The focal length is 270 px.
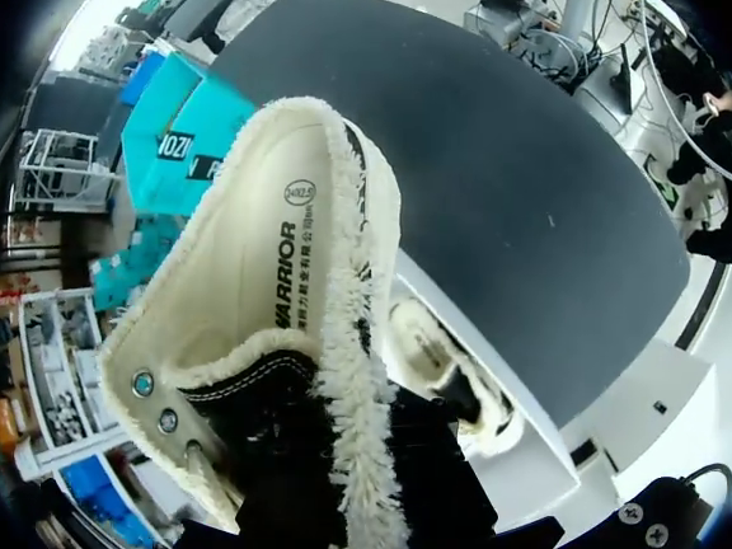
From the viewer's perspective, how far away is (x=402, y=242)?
361 millimetres

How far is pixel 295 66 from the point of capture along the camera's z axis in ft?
1.360

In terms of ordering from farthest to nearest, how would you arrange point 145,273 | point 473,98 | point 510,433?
point 145,273
point 473,98
point 510,433

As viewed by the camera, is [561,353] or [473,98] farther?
[473,98]

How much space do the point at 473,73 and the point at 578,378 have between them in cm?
48.4

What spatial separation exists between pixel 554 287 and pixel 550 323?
0.048 m

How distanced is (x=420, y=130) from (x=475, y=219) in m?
0.152

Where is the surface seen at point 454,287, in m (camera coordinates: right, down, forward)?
(0.115, 0.017, 0.339)

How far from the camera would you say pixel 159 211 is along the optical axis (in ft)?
1.382

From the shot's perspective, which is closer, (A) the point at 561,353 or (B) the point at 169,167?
(A) the point at 561,353

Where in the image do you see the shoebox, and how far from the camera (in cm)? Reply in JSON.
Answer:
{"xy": [508, 458], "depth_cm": 29.1}

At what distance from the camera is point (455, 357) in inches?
10.41

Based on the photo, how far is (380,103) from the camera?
0.362 metres

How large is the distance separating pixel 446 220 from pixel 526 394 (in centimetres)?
26.2

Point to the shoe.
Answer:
[286,300]

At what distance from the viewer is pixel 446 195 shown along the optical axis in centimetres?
33.8

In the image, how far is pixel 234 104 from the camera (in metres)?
0.378

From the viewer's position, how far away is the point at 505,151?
1.006 ft

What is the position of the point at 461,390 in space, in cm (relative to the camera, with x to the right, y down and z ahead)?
(10.4, 12.5, 25.8)
